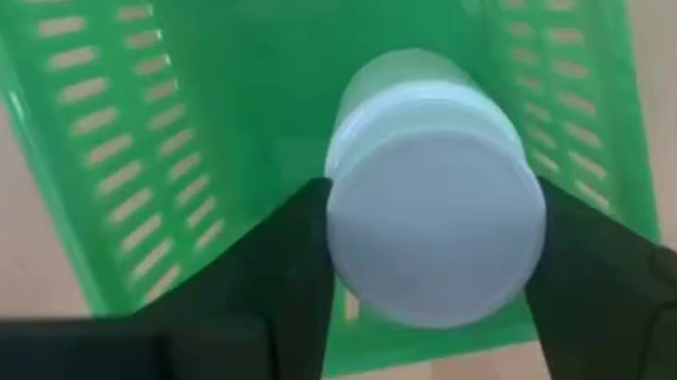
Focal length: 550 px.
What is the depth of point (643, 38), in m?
0.150
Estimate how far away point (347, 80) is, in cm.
15.6
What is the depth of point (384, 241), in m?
0.087
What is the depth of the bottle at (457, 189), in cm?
8.4
